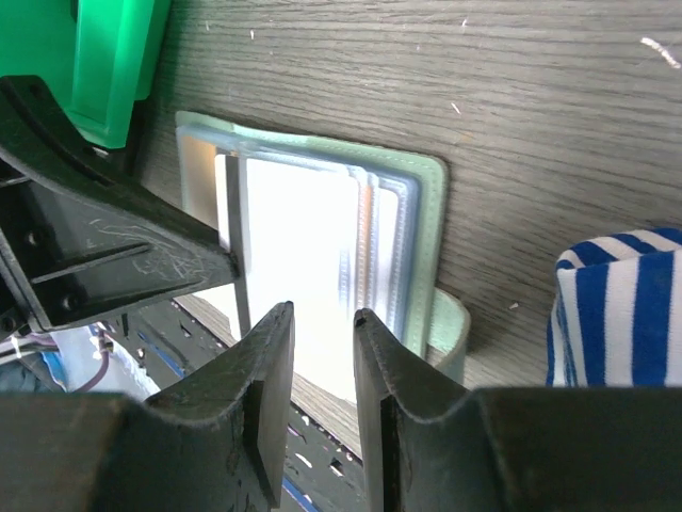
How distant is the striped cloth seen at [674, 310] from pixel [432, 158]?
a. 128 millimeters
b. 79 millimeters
b.
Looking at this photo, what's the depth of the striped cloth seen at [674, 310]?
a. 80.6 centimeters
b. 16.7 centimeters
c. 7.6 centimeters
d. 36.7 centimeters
c.
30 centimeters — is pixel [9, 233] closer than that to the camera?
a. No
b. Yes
b.
